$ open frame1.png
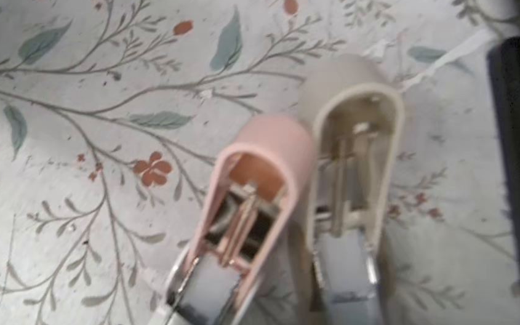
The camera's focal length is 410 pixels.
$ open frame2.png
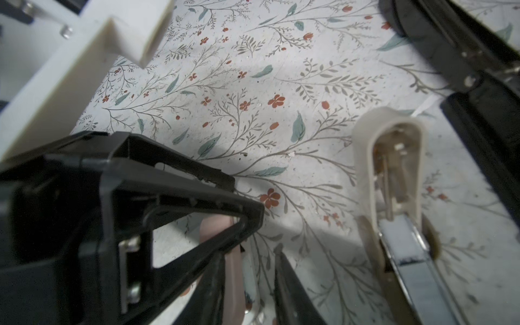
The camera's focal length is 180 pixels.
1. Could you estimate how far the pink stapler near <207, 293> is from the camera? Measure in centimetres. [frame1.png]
That's 14.5 cm.
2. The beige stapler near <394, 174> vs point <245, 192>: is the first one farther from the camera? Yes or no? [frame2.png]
no
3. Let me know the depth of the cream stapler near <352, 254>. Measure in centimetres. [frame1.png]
It's about 14.8 cm away.
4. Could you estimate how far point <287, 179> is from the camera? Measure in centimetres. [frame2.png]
The depth is 14.9 cm.
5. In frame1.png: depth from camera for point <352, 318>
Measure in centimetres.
Around 14.5 cm.
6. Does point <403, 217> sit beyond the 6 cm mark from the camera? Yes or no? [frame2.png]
yes
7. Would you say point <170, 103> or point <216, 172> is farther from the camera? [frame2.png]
Point <170, 103>, by depth.
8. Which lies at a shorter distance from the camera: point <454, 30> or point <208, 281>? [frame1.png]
Going with point <208, 281>.
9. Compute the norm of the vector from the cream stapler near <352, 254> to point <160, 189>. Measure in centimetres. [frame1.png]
About 7.6 cm apart.
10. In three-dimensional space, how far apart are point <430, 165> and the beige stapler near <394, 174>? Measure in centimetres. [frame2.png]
Straight line: 6.2 cm.
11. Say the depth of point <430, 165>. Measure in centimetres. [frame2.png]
Maybe 11.9 cm.
